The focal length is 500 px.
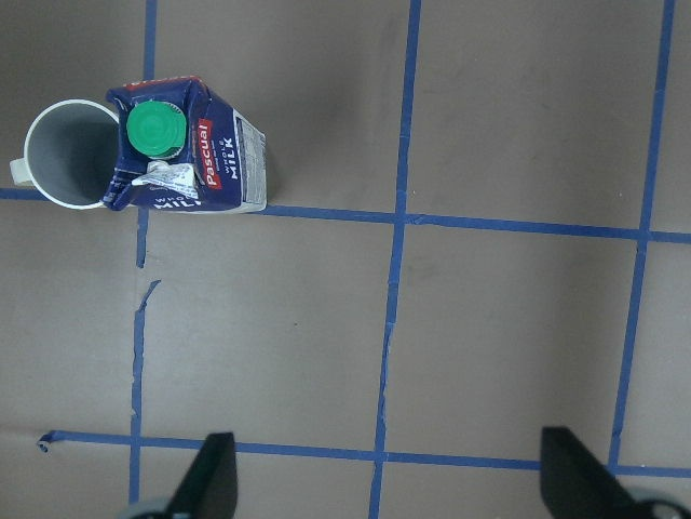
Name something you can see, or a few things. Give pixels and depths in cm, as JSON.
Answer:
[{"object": "milk", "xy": [184, 147], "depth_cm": 28.0}]

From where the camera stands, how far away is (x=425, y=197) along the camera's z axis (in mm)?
476

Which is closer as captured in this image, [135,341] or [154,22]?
[154,22]

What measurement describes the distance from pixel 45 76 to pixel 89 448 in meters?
0.362

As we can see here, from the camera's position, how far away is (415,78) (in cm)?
46.4

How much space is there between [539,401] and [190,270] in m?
0.367

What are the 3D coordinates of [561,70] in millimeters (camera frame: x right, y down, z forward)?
(196, -173, 465)

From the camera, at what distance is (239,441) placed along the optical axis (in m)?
0.499

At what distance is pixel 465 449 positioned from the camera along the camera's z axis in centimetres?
50.2

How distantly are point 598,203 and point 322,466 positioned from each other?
1.230ft

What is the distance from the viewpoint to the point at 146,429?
497mm

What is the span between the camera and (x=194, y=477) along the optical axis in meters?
0.119

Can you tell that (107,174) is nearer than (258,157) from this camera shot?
No

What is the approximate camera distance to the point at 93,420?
19.50 inches

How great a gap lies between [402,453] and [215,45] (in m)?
0.432

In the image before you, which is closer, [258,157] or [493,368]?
[258,157]

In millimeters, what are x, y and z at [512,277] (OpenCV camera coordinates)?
(156, 21, 485)

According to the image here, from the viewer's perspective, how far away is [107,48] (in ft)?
1.505
